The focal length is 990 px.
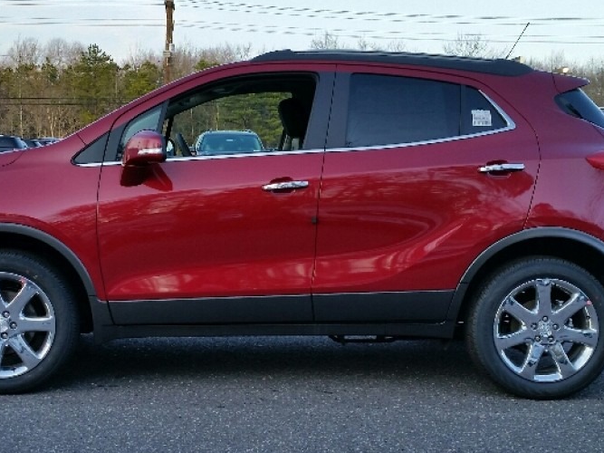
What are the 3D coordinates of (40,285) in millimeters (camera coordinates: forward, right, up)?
(5176, -1377, -312)

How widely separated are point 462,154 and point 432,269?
25.0 inches

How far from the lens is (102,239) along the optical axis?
17.0ft

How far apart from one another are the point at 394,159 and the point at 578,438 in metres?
1.68

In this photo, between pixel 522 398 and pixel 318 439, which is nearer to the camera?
pixel 318 439

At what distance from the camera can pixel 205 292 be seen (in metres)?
5.22

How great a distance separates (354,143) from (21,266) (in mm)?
1888

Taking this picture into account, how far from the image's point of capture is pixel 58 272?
5.27m

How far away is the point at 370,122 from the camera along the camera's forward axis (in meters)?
5.44

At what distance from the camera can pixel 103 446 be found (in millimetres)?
4427

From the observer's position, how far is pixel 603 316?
17.6 feet

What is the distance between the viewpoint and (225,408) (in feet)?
16.8

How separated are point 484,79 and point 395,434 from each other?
205cm

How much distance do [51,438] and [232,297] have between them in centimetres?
121

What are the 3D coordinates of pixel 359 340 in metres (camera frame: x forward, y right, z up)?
(5.71, 0.33, -0.65)

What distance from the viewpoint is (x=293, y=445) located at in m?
4.51

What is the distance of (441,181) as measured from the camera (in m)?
5.31

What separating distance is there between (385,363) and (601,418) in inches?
60.3

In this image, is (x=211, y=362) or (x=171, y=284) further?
(x=211, y=362)

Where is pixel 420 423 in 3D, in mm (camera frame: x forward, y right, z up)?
(4913, 581, -967)

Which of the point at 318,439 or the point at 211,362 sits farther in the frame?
the point at 211,362
